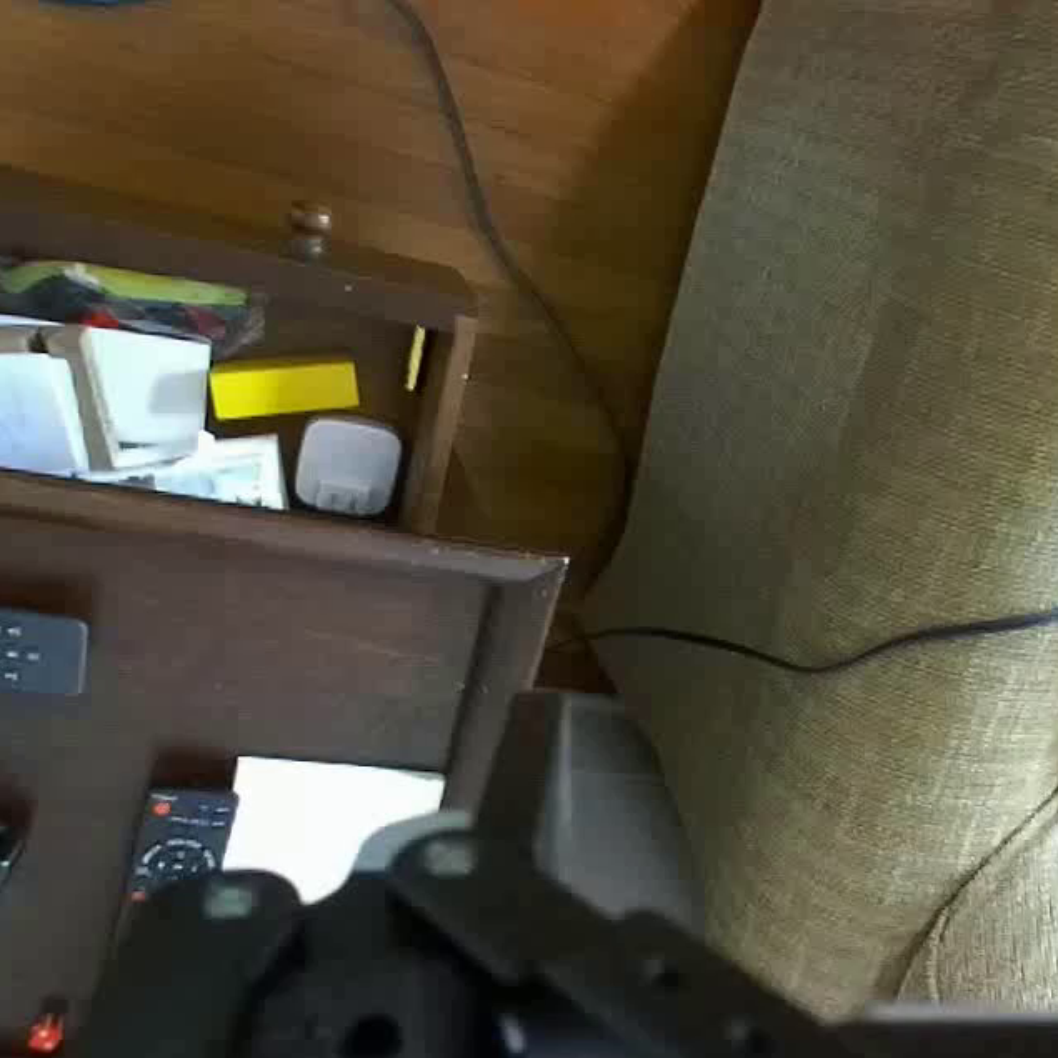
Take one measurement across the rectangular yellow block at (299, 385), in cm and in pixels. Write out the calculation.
Actual size ≈ 8.4 cm
Edges: (210, 394), (357, 380)
Apparent size = √((357 − 210)² + (394 − 380)²) = 148 px
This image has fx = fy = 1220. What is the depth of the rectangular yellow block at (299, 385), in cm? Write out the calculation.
Depth = focal length × actual size / apparent size = 1220 × 8.4 / 148 = 69.2 cm
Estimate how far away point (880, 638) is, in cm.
82.5
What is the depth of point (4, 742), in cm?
67.4
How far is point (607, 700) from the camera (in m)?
1.354
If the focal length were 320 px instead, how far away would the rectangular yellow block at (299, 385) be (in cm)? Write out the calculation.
Depth = focal length × actual size / apparent size = 320 × 8.4 / 148 = 18.2 cm
